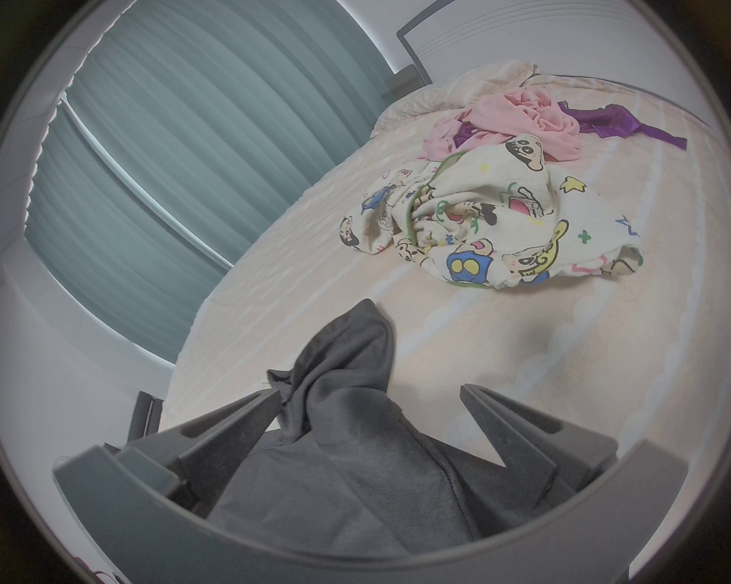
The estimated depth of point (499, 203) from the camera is 0.144 m.
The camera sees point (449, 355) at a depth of 0.136 m.
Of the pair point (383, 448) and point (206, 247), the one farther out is point (206, 247).
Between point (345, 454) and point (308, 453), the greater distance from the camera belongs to point (308, 453).
